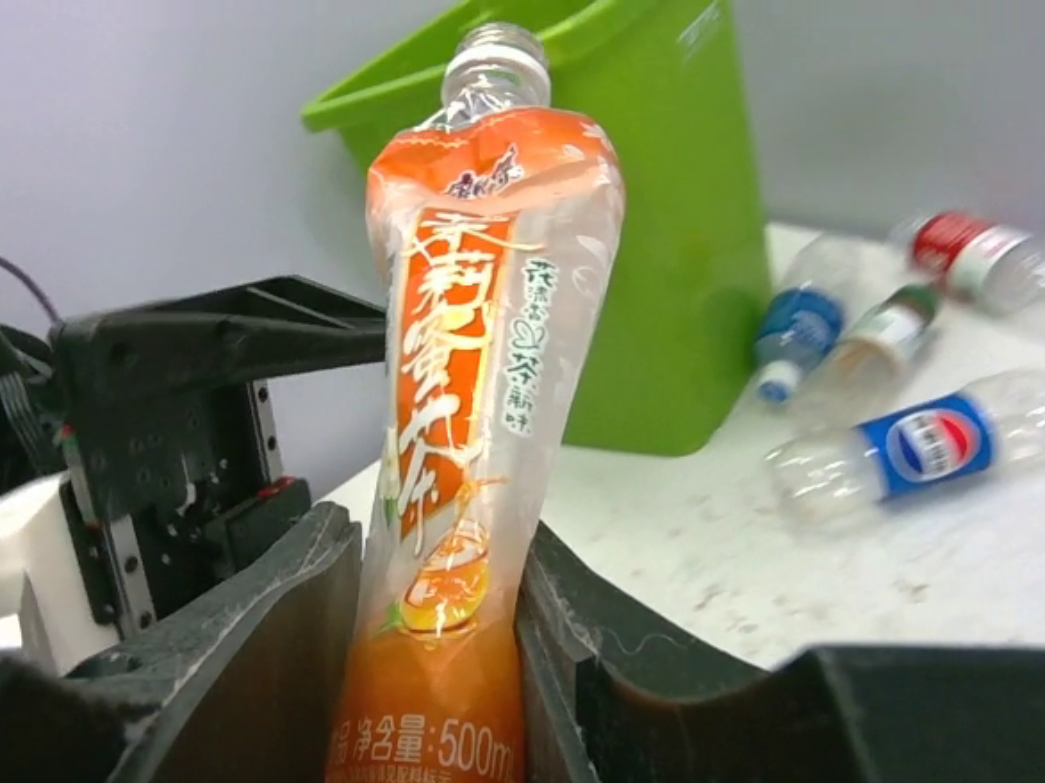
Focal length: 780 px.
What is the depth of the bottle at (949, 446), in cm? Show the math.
Physical size ≈ 5.4 cm
Edges: (936, 400), (958, 476)
Apparent size = √((958 - 936)² + (476 - 400)²) = 79 px
Distance from the camera = focal length · physical size / apparent size = 780 · 5.4 / 79 = 53.3 cm
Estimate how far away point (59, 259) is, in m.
0.708
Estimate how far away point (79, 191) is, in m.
0.696
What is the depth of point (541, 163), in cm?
16.0
